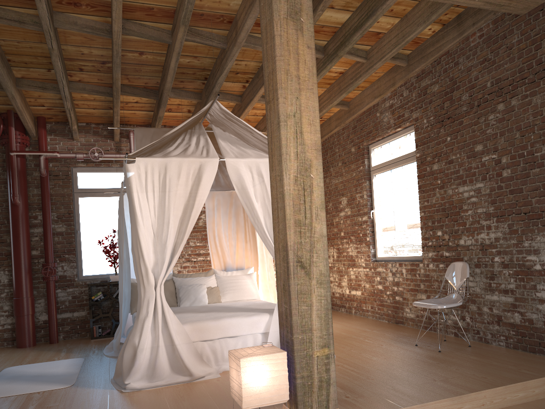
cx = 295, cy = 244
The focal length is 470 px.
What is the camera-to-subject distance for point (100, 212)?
24.8 ft

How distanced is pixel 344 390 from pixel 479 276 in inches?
88.6

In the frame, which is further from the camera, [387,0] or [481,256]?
[481,256]

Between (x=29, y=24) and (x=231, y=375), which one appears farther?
(x=29, y=24)

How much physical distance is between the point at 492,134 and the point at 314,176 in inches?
103

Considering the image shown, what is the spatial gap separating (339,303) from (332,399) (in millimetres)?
5222

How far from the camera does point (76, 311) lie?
7.30 m

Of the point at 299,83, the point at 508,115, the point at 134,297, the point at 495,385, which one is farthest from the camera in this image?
the point at 134,297

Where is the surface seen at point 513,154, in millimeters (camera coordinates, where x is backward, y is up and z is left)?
(-4585, 888, -2120)

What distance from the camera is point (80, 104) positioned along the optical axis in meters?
6.68

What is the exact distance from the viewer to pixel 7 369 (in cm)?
531

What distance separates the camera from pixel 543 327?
437 cm

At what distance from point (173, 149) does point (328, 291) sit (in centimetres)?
246

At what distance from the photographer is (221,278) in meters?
6.64

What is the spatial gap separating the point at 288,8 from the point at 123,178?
3042mm

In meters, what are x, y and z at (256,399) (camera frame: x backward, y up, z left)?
(-2.94, -0.97, 0.24)

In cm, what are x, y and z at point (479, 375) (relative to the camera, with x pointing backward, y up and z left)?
(-392, -108, -153)

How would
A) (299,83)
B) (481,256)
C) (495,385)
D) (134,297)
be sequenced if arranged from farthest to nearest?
(134,297)
(481,256)
(495,385)
(299,83)

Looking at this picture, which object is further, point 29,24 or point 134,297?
point 134,297

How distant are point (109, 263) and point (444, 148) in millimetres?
5373

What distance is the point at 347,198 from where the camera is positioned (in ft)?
25.7

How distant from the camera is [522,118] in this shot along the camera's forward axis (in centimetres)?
446

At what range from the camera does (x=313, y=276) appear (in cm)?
310
